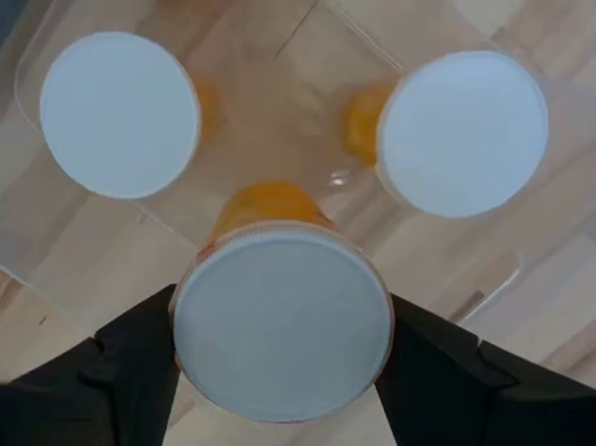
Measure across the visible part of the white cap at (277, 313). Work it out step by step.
Physical size ~ 4.0 cm
Opposite edges: (197, 389), (351, 245)
Size in pixels = sqrt((351 - 197)**2 + (389 - 245)**2) = 211 px
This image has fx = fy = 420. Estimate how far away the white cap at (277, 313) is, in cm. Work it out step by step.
Depth = focal length * physical size / size in pixels = 420 * 4.0 / 211 = 8.0 cm
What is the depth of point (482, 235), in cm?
19.0
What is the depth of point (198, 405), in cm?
21.3
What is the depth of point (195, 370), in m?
0.080
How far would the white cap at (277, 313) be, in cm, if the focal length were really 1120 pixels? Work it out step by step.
Depth = focal length * physical size / size in pixels = 1120 * 4.0 / 211 = 21.2 cm
